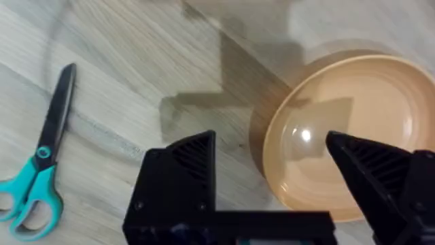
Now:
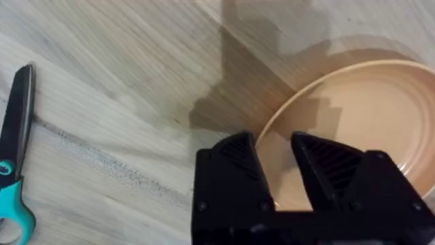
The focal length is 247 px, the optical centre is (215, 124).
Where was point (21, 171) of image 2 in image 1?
[56, 157]
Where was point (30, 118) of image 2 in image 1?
[68, 110]
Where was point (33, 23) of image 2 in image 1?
[77, 32]
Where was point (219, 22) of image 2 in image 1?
[218, 26]
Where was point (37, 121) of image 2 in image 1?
[73, 112]
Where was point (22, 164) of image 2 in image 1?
[58, 150]
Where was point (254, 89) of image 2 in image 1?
[249, 81]
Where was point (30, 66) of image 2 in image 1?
[72, 66]
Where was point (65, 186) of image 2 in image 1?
[91, 172]
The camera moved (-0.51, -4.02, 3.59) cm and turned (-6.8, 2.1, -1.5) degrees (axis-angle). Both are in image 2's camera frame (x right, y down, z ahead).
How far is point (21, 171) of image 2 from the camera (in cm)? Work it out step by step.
Match in image 1: (56, 157)
Lens distortion: small
Corrected for the turn = (56, 157) rotated by (6.8, -2.1, 1.5) degrees = (44, 124)
Shift in y = 124 - 171 = -47 px
Pixels from centre = 124 - 124 = 0 px
Depth = (focal length * move down - pixels from centre * move ahead) / shift = (247 * (-4.02) - 0 * 3.59) / (-47) = (-992.94 - 0) / (-47) = -992.94 / (-47) = 21.1 cm
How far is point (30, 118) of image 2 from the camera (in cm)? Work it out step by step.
Match in image 1: (68, 110)
Lens distortion: small
Corrected for the turn = (68, 110) rotated by (6.8, -2.1, 1.5) degrees = (54, 75)
Shift in y = 75 - 118 = -43 px
Pixels from centre = 75 - 124 = -49 px
Depth = (focal length * move down - pixels from centre * move ahead) / shift = (247 * (-4.02) - (-49) * 3.59) / (-43) = (-992.94 - (-175.91)) / (-43) = -817.03 / (-43) = 19.0 cm
